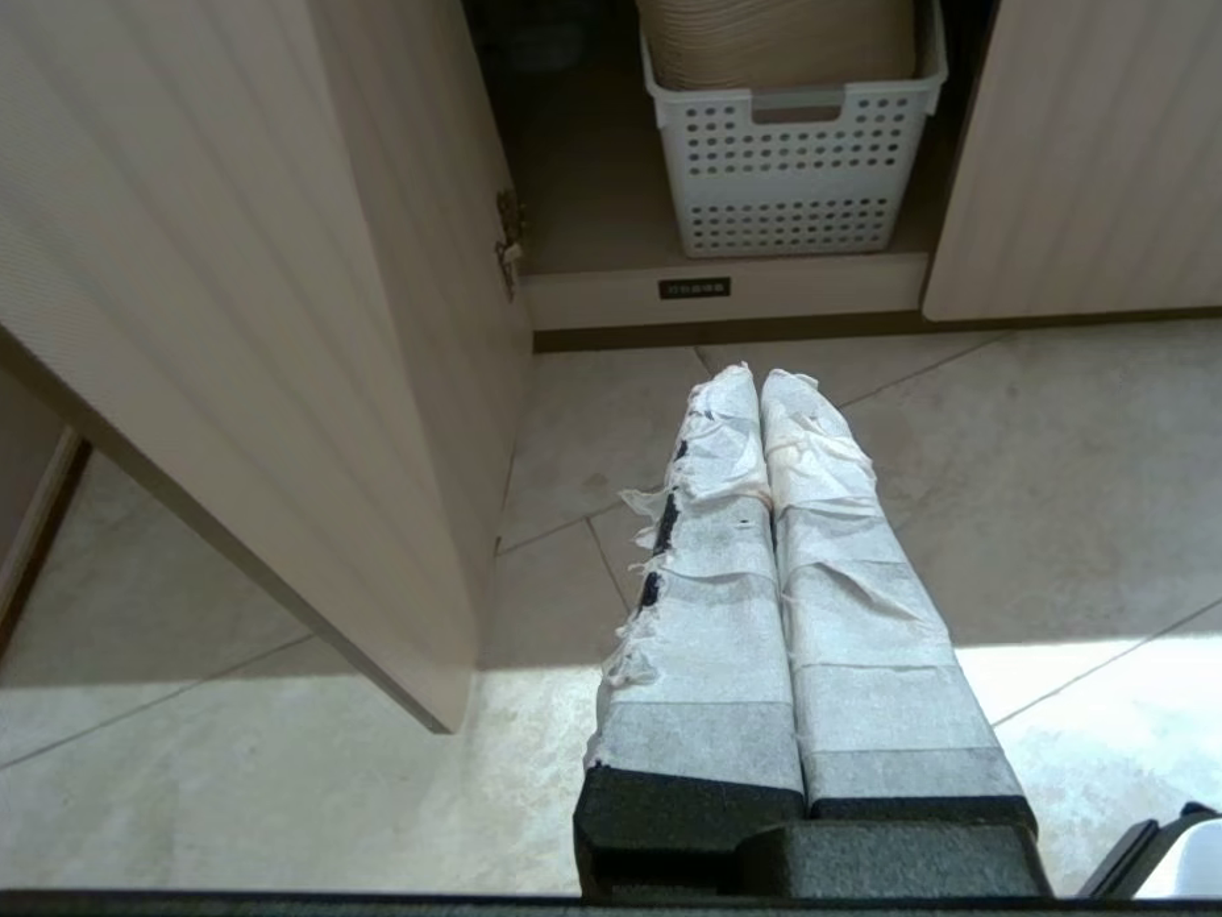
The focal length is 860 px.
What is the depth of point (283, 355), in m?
0.416
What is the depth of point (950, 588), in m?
0.775
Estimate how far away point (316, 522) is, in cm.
44.7
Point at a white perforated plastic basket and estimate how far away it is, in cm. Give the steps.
Position in the image: (786, 157)
Opposite edges: (666, 162), (935, 102)
Apparent span = sqrt((935 - 666)^2 + (162 - 102)^2) = 276 px
True span ≈ 24.4 cm
Distance = focal length * true span / apparent span = 860 * 24.4 / 276 = 76.0 cm
